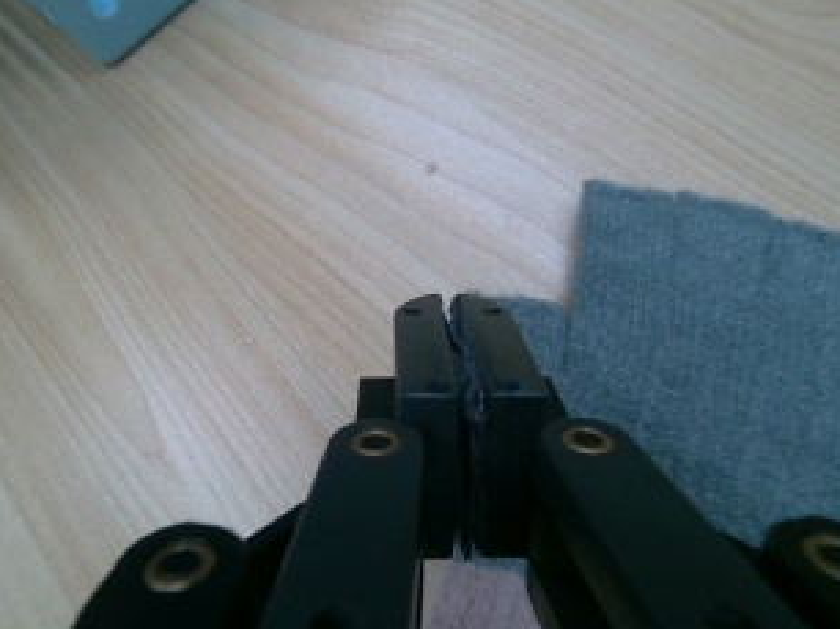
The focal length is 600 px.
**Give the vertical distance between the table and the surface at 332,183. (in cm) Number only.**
0

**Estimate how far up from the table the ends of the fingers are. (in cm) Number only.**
5

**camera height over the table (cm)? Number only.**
15

